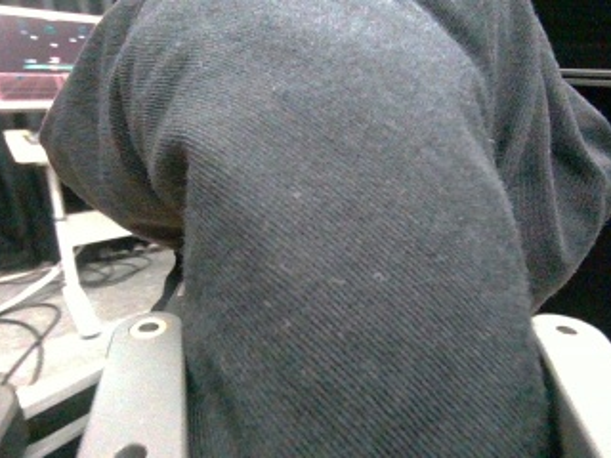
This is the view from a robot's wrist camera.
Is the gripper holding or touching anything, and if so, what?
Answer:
It appears to be holding a piece of dark grey fabric between its two jaws.
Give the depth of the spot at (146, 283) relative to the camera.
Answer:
2.062m
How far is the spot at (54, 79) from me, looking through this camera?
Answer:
1.620m
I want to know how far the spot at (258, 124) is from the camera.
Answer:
0.062m
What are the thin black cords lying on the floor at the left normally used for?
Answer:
Carrying power or data
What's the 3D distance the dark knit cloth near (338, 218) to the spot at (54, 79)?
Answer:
1.954m
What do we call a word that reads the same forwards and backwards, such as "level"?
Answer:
A word that reads the same in both directions is called a palindrome.
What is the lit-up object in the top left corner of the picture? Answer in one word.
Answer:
Screen
